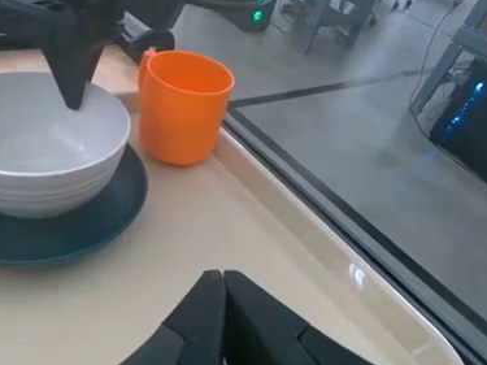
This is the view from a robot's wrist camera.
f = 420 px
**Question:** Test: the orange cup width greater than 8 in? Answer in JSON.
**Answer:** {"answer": false}

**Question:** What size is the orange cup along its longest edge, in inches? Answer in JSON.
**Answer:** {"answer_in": 4.7}

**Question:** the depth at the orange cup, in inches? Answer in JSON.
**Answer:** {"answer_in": 15.2}

